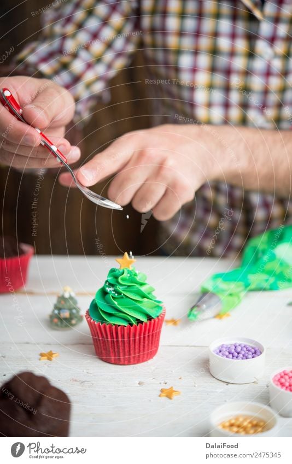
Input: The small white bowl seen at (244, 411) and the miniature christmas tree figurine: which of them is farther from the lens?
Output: miniature christmas tree figurine
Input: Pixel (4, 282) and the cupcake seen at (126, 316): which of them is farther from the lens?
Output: pixel (4, 282)
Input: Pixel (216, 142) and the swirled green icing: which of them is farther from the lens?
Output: pixel (216, 142)
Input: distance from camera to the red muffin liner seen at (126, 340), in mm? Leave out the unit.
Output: 692
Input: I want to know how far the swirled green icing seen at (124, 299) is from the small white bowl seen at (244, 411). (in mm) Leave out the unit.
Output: 153
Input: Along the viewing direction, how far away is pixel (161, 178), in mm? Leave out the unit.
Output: 799
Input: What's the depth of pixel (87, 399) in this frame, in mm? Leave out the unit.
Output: 645
